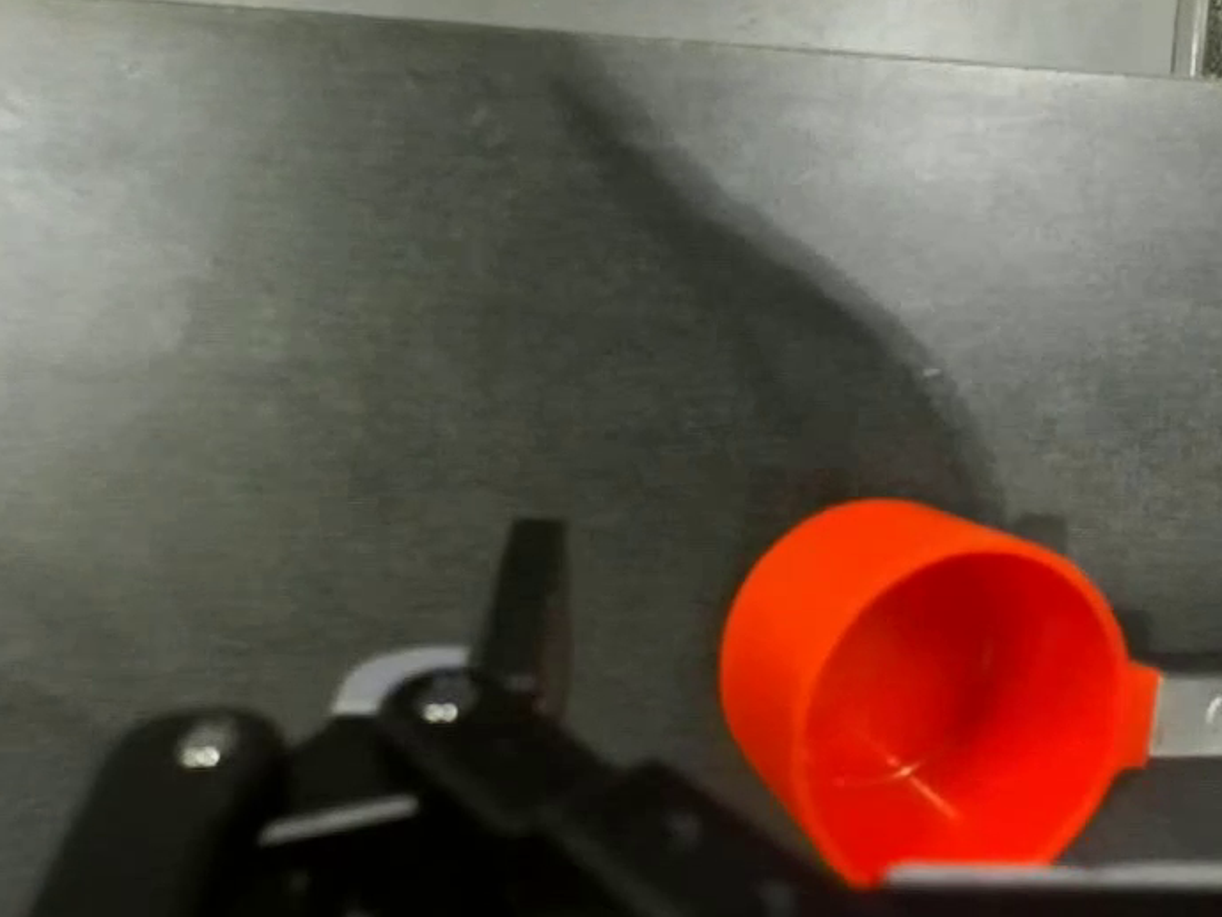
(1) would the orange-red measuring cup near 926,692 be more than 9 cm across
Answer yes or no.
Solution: No
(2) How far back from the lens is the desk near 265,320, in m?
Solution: About 0.211 m
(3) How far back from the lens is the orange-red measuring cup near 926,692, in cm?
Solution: About 21.3 cm
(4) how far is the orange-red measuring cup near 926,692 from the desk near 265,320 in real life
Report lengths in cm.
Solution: About 12.3 cm
